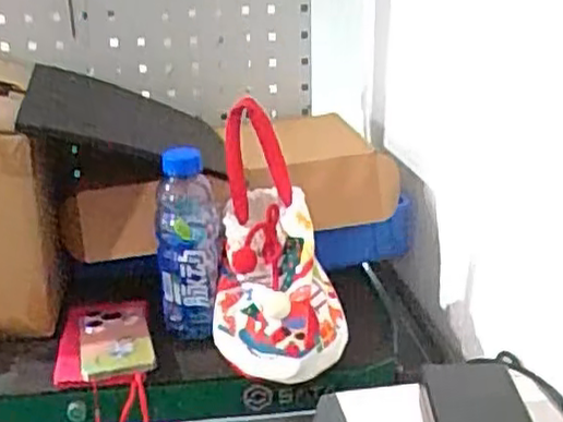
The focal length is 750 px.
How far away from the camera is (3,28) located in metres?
1.035

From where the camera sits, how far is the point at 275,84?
3.733 feet

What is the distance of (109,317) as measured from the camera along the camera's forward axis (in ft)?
2.735

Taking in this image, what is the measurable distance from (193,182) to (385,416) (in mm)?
325

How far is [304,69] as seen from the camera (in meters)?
1.094

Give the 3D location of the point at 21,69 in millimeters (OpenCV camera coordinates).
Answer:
(-374, -203, 1081)

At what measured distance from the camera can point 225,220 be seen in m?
0.771

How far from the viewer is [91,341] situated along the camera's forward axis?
0.789m

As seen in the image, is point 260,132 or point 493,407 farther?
point 260,132

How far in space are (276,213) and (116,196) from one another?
207 millimetres

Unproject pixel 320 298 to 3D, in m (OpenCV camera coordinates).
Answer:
(0.039, 0.089, 0.755)

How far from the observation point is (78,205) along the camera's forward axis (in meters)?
0.878

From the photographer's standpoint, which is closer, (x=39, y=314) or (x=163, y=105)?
(x=39, y=314)

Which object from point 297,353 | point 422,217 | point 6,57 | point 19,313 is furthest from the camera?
point 6,57

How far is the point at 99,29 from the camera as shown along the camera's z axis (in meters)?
1.063

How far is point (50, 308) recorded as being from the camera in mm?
812

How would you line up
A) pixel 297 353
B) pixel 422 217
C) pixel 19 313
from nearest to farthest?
pixel 297 353 < pixel 19 313 < pixel 422 217

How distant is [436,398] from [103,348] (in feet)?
1.127

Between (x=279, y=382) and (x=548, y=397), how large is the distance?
0.250 m

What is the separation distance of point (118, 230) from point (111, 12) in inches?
14.30

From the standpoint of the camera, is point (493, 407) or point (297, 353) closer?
point (493, 407)

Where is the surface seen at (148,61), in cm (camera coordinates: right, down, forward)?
(-18.5, -20.7, 105.0)

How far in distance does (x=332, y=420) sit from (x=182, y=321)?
23.4 cm
